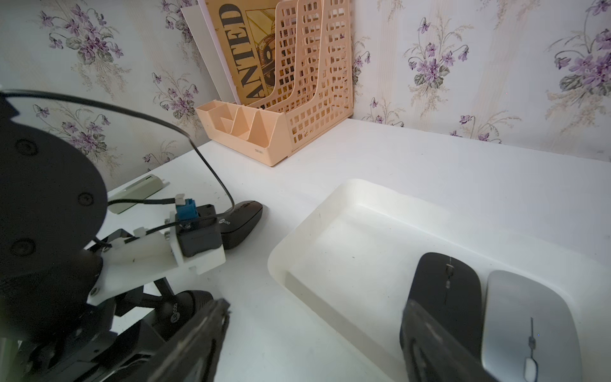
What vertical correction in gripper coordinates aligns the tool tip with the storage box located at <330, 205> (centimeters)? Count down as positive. 7.4
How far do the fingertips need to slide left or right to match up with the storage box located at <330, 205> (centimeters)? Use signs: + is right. 3.2
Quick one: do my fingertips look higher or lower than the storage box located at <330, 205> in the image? lower
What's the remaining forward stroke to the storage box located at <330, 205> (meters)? 0.214
